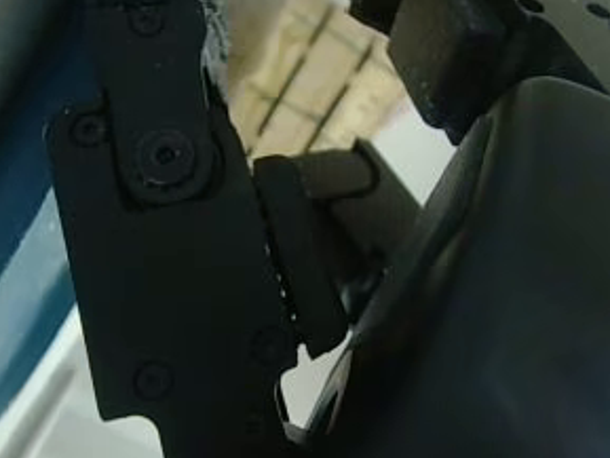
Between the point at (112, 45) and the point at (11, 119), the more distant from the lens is the point at (11, 119).
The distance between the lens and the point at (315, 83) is 139.2 in.
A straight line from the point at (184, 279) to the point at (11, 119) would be 1.9 in long.
